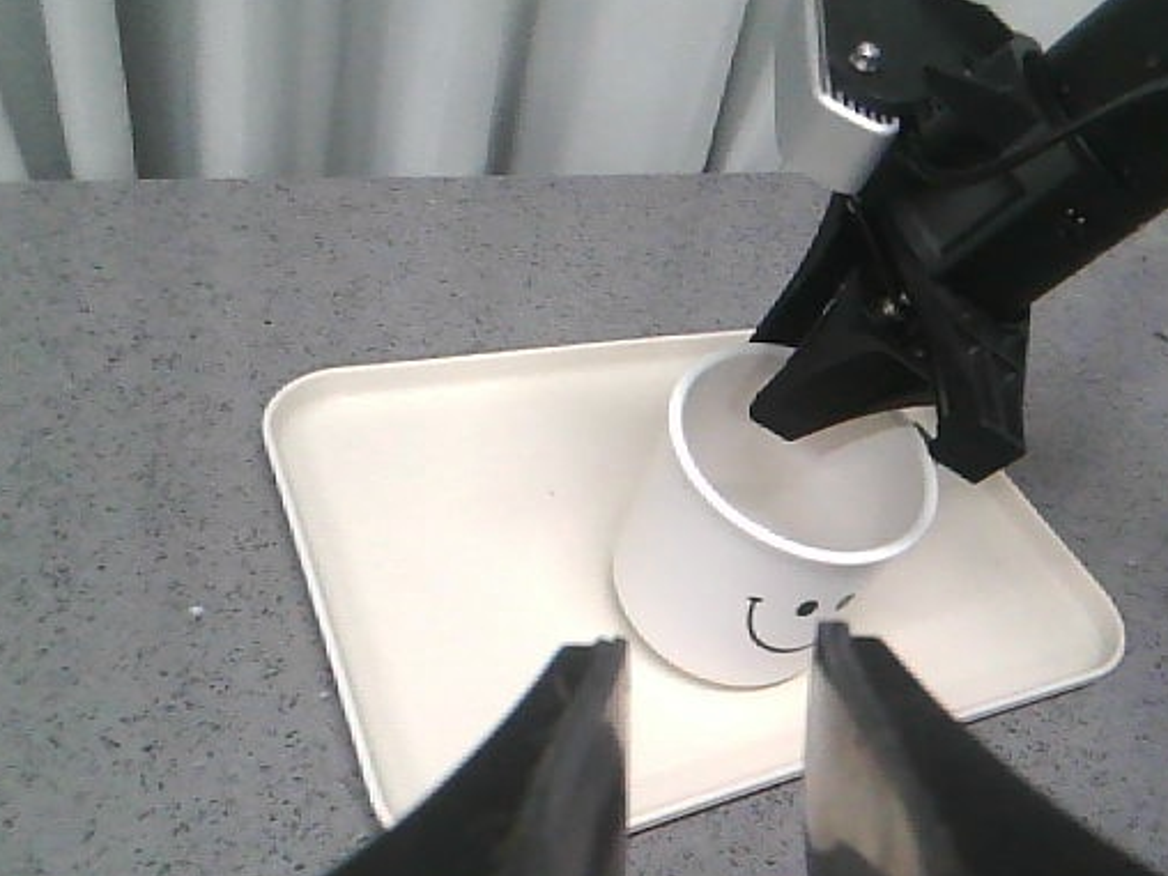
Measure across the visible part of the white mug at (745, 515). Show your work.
Actual size: about 7.5 cm
Opposite edges: (652, 460), (862, 584)
Apparent size = sqrt((862 - 652)^2 + (584 - 460)^2) = 244 px
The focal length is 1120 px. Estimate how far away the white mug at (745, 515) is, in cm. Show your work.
Distance from the camera = focal length * actual size / apparent size = 1120 * 7.5 / 244 = 34.4 cm
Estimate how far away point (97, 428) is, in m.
0.40
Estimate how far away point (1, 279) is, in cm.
44.2
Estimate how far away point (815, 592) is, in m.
0.34
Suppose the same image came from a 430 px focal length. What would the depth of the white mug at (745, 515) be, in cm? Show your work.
Distance from the camera = focal length * actual size / apparent size = 430 * 7.5 / 244 = 13.2 cm
